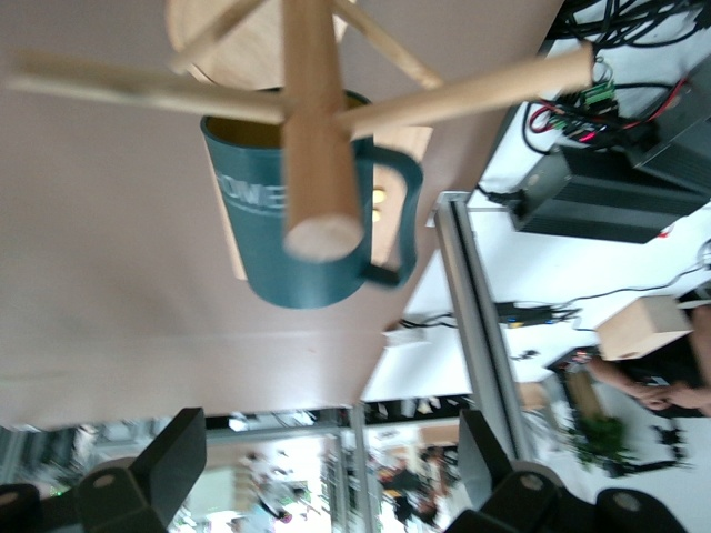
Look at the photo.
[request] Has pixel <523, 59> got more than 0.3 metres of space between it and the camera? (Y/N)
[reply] Y
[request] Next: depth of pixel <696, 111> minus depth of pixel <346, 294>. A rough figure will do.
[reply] 0.23 metres behind.
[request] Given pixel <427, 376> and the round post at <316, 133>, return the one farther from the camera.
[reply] Pixel <427, 376> is more distant.
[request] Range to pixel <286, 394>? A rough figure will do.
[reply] 1.43 metres from the camera.
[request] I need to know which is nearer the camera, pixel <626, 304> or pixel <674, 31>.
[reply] It looks like pixel <674, 31> is nearer.
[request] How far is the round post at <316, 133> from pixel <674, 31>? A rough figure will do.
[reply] 0.46 metres or so.
